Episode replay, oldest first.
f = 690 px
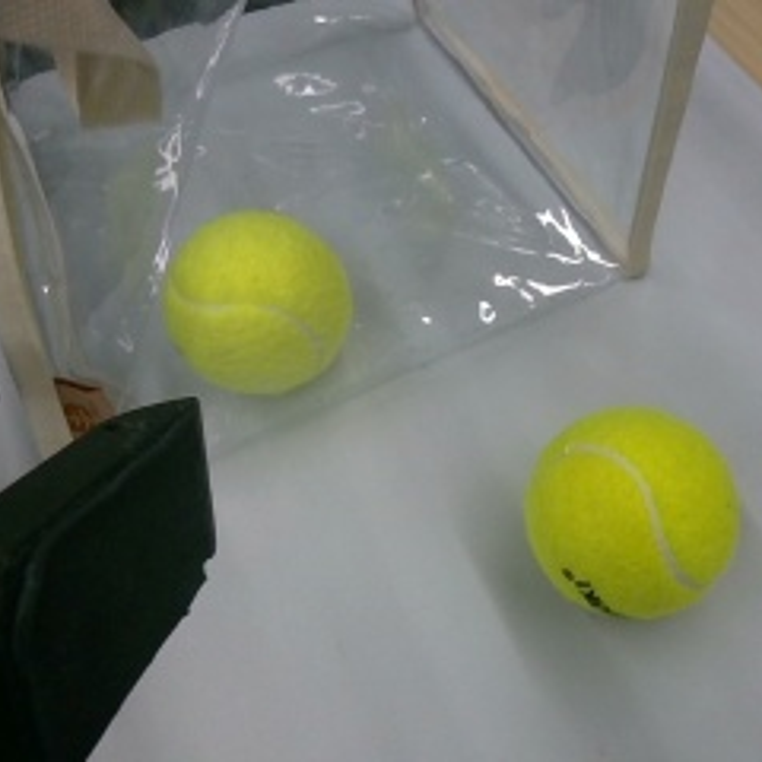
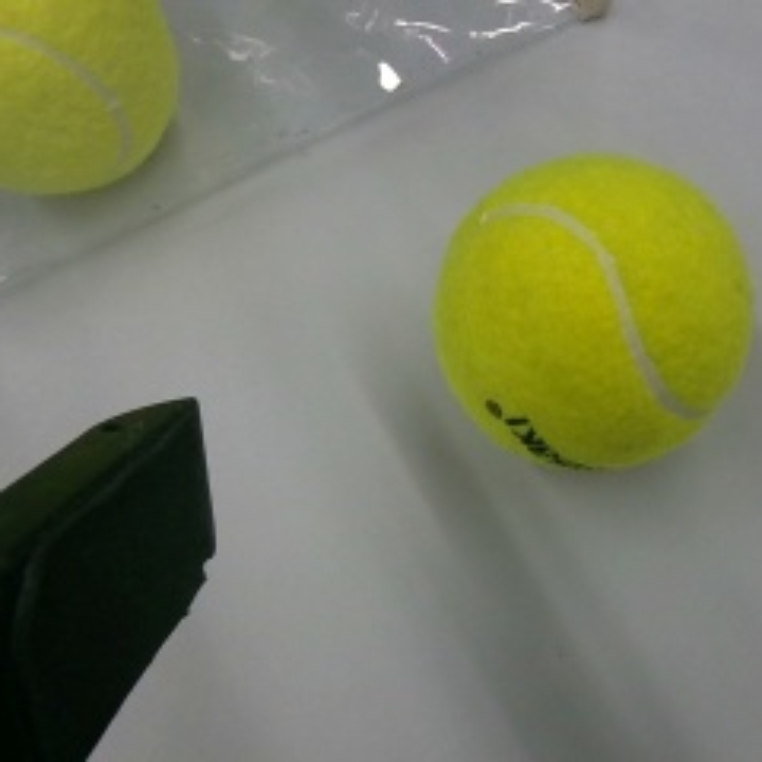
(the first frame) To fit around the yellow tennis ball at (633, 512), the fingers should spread 6.4 centimetres.
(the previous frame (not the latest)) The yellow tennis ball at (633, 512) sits 19.2 centimetres from the camera.
